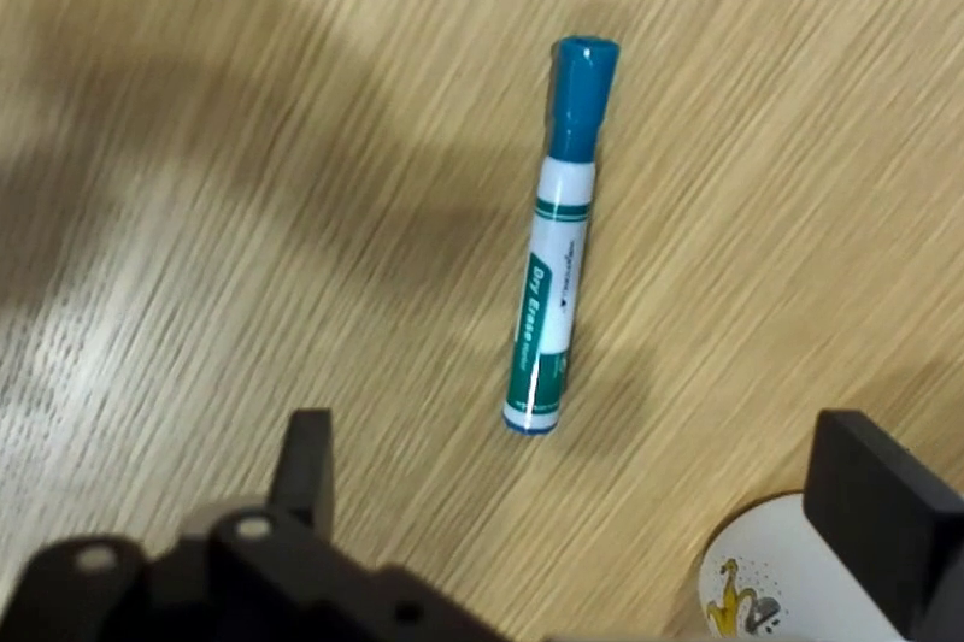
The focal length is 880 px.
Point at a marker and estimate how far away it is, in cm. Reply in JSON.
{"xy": [553, 254], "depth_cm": 27.2}
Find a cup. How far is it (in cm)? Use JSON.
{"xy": [786, 576], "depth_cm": 30.7}
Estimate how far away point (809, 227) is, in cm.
29.6
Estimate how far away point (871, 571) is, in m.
0.138
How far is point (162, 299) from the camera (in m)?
0.286
